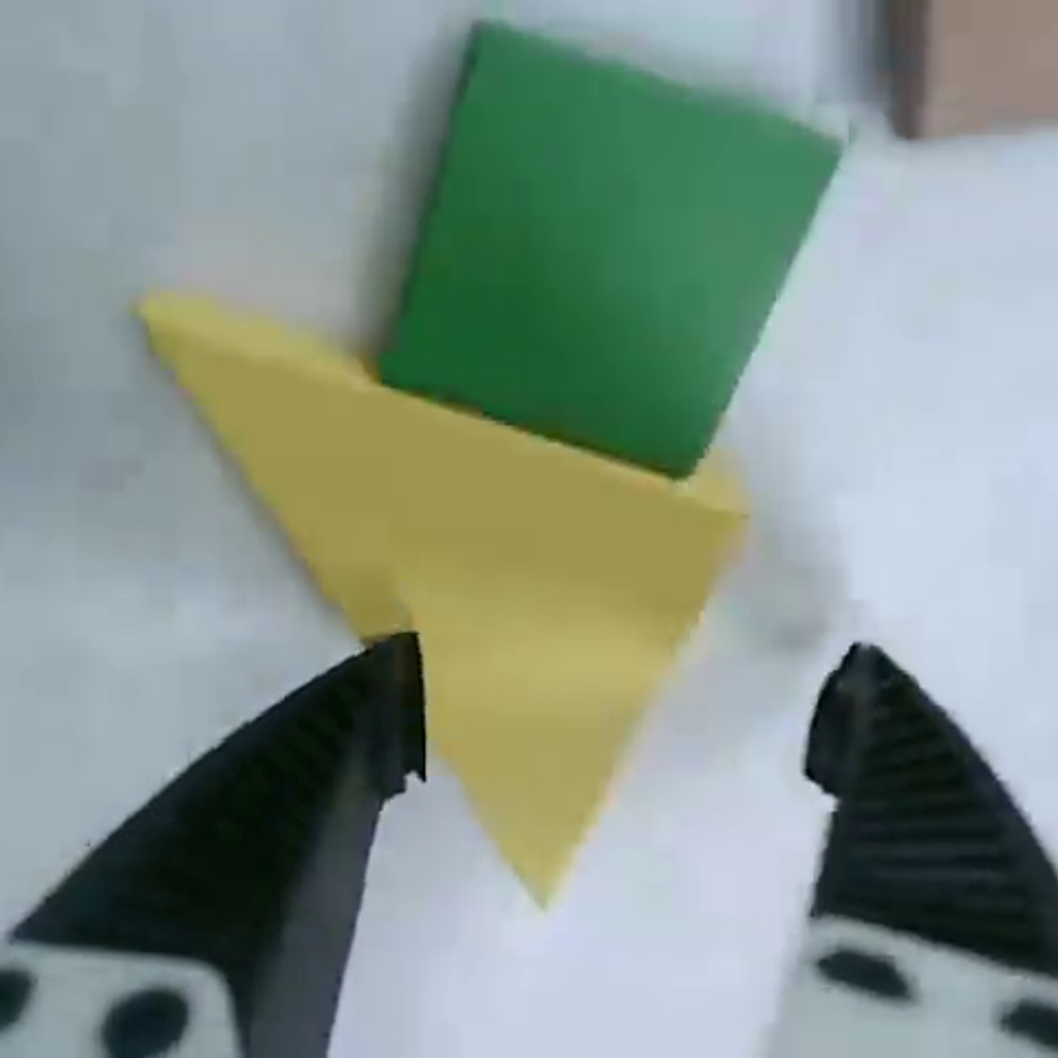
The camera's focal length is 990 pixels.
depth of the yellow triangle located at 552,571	4.6 inches
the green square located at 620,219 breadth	1.4 inches
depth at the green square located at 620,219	3.8 inches
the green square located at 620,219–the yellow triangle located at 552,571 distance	1.6 inches
